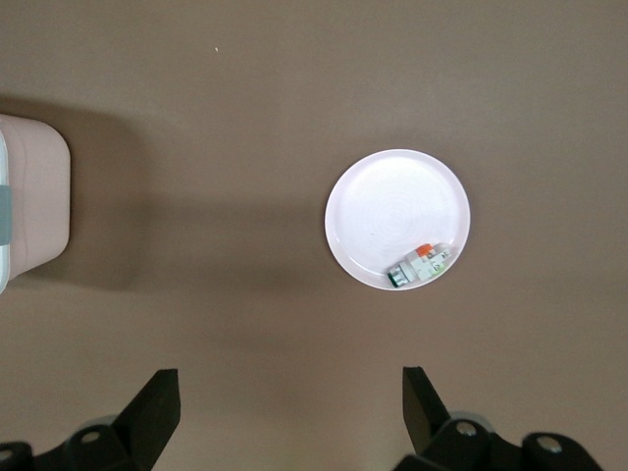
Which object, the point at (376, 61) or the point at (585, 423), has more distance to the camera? The point at (585, 423) is the more distant one.
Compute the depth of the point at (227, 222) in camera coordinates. Roughly 52.8 cm from the viewpoint.
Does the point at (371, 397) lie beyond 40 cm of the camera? Yep.
